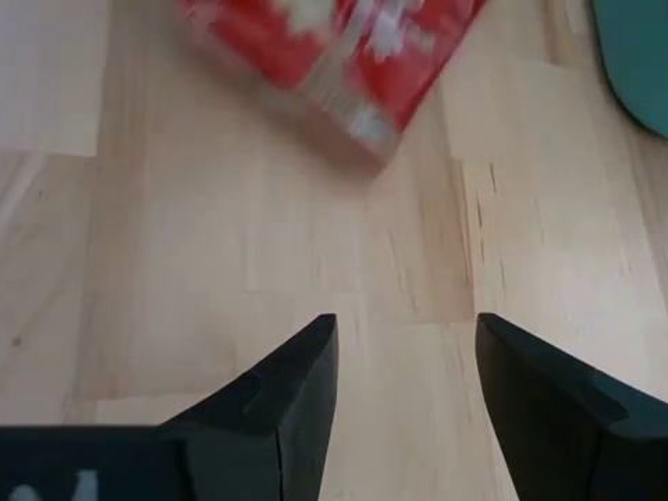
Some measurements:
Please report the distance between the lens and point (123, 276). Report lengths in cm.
14.5 cm.
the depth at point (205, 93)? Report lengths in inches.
6.8 in.
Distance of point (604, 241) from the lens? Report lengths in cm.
20.8 cm.
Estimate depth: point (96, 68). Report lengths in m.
0.163 m.
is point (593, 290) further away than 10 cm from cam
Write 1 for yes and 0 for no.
1
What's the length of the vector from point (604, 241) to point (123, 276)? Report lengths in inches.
8.2 in.
